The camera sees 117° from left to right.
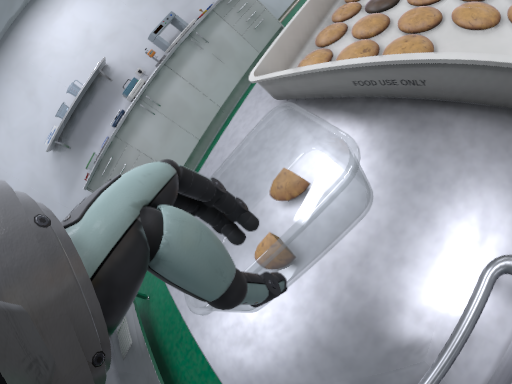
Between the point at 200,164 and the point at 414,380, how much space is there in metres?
2.50

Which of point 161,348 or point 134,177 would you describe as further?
point 161,348

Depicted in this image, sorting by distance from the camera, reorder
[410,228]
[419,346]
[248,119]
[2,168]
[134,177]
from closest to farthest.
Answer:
[134,177]
[419,346]
[410,228]
[248,119]
[2,168]

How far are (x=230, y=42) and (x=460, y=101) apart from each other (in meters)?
2.63

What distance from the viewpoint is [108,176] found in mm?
1986

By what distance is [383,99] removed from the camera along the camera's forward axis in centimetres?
22.2

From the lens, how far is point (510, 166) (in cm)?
10.9

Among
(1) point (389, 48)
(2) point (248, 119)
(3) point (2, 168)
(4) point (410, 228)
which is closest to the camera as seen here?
(4) point (410, 228)

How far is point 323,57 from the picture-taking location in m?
0.31

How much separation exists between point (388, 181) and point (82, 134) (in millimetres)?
2893

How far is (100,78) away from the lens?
2.15 meters

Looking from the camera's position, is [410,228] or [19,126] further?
[19,126]

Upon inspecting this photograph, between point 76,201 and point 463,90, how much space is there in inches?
121.85

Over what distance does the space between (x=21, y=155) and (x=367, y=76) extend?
3.10m

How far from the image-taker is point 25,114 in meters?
1.75

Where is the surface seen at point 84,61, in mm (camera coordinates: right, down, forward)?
(-1844, -1403, 1985)

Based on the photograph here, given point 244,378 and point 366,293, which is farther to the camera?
point 244,378

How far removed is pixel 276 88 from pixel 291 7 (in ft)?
13.02

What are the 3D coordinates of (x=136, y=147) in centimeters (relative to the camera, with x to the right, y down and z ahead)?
(-108.7, -40.5, 207.3)

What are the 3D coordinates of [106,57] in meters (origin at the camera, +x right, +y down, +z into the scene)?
(-1.630, -1.467, 2.110)

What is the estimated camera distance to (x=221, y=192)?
147 millimetres

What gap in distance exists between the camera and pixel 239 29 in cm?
228.6

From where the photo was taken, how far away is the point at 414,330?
119 mm
